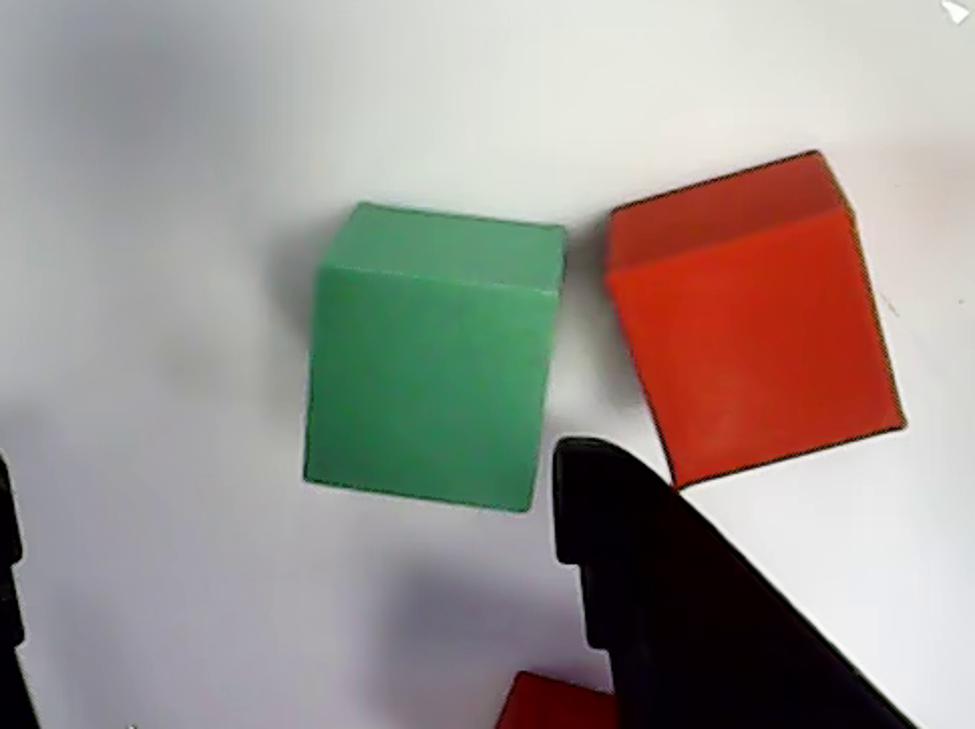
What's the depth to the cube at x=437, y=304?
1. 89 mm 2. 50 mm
1

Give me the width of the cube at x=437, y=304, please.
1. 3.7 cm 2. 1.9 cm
2

